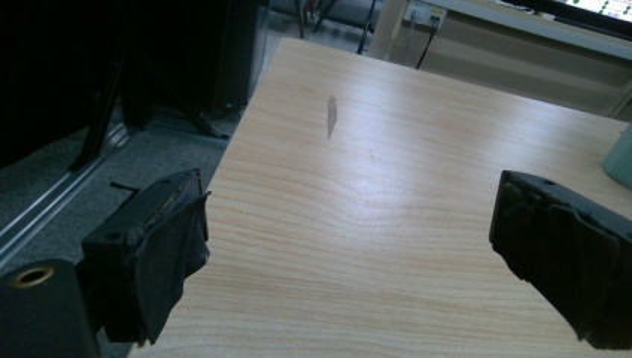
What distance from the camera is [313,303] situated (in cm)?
14.1

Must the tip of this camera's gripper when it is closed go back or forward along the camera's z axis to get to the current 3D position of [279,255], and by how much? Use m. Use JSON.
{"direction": "forward", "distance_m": 0.043}

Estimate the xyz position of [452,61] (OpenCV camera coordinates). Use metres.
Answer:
(0.622, -0.536, 1.471)

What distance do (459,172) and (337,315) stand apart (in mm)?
182

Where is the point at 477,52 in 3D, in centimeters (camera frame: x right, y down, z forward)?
(71.7, -56.1, 142.8)

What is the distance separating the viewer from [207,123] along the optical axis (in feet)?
4.768

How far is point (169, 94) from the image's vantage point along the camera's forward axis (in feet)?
4.353

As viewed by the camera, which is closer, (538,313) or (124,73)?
(538,313)

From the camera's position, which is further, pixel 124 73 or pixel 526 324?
pixel 124 73

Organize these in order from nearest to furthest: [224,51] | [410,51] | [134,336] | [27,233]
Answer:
[134,336] → [27,233] → [224,51] → [410,51]

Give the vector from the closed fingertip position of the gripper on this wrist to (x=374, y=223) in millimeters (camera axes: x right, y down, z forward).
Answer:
(25, 18, 79)

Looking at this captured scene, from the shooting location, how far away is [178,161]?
1278 millimetres

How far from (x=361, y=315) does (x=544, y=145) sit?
1.143 feet

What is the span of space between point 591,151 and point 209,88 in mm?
1302

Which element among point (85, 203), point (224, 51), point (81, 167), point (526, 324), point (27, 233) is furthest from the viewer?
point (224, 51)

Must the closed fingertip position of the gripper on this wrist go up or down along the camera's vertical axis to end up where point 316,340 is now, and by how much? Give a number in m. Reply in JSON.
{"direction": "down", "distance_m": 0.057}

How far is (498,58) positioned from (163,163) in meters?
1.489

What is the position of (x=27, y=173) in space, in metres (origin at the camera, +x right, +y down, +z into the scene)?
(-0.943, -0.018, 1.048)

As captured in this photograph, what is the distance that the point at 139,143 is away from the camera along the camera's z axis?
1.309m

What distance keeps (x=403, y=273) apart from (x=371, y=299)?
26mm

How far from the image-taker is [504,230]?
9.2cm

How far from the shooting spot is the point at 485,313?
6.20 inches

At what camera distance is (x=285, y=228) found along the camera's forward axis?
172 millimetres

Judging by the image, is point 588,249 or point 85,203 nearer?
point 588,249

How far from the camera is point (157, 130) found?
1.411m

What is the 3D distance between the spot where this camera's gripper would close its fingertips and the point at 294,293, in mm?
55

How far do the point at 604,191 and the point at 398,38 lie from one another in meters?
1.333
